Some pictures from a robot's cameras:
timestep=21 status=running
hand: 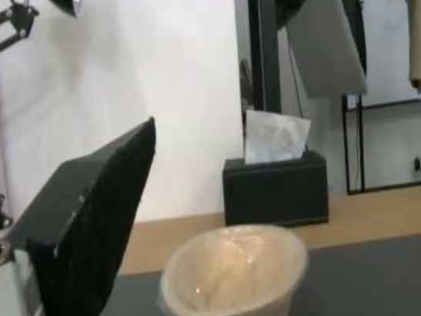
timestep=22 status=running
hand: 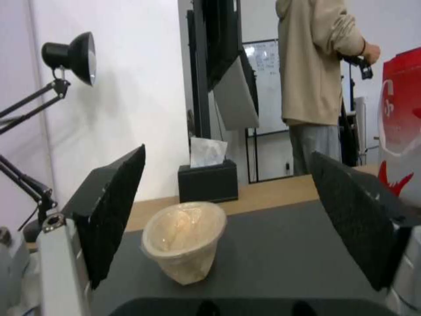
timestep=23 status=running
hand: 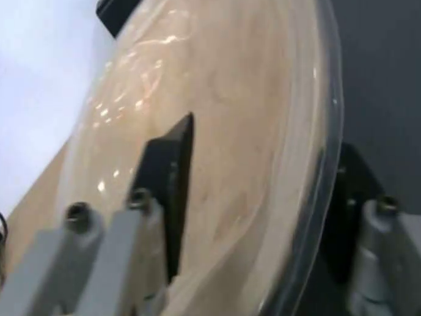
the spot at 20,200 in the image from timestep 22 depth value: 0.77 m
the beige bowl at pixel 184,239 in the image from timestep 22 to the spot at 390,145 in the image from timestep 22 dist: 0.54 m
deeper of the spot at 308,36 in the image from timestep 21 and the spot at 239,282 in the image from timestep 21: the spot at 308,36 in the image from timestep 21
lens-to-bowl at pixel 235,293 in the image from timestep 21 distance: 0.45 m
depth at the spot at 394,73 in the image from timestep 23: 0.15 m
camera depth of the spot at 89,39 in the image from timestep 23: 0.55 m
